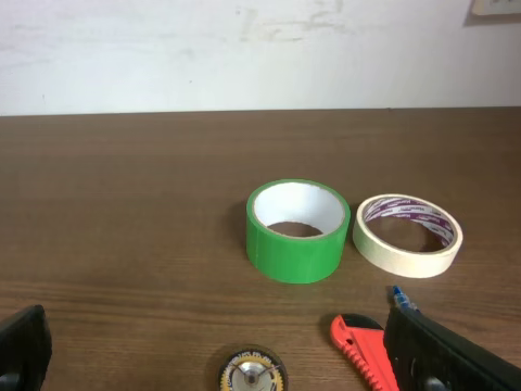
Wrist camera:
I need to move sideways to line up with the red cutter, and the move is 9.5 cm right.
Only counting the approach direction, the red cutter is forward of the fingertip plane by 11.5 cm.
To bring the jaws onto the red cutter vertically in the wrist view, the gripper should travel 12.0 cm down.
